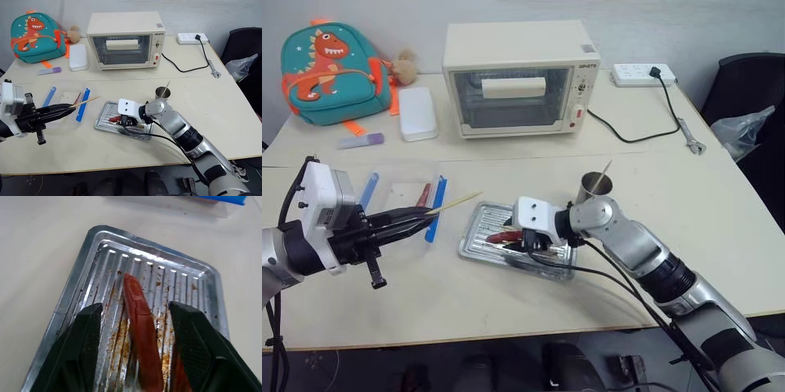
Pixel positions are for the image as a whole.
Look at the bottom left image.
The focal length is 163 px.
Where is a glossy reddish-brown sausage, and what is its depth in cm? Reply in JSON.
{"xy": [139, 330], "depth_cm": 12.0}
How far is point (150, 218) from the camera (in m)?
0.204
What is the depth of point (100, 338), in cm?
11.9
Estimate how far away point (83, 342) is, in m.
0.064
